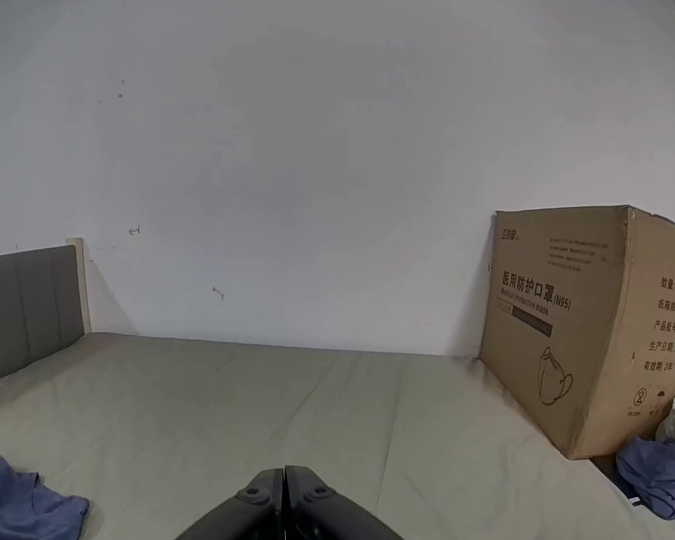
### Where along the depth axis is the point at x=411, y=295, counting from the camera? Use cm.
Maybe 112.3 cm.

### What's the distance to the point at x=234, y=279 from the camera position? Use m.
The depth is 1.121 m.

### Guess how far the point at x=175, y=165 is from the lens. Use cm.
107.7 cm, roughly.

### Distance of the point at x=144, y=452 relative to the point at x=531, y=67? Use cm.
Around 160.8 cm, point to point.

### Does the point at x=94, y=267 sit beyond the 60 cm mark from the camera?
Yes.

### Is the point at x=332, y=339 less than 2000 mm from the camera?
Yes.

